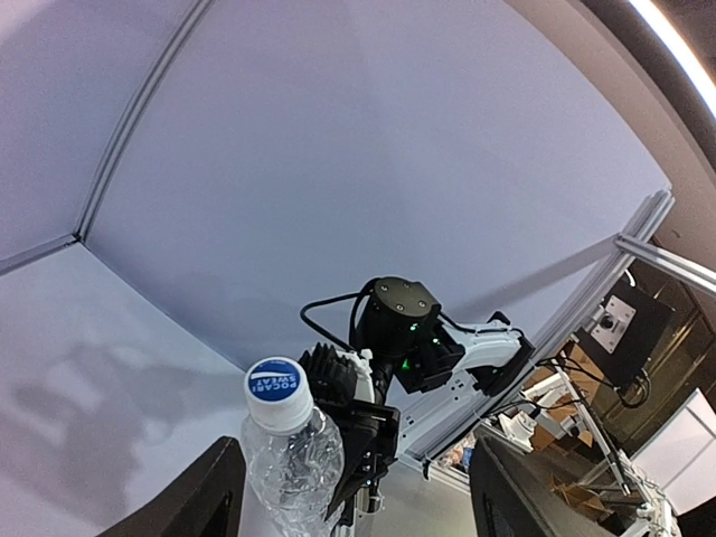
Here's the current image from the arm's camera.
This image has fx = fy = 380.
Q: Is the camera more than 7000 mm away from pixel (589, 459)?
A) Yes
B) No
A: B
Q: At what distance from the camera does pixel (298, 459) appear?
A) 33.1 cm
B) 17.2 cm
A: B
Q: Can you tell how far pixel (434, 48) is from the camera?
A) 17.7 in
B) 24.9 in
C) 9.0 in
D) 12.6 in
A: B
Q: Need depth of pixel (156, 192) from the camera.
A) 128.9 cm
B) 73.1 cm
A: B
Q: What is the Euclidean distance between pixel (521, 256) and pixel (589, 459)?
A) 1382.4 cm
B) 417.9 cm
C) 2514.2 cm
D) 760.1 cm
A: B
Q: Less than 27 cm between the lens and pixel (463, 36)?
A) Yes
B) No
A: B
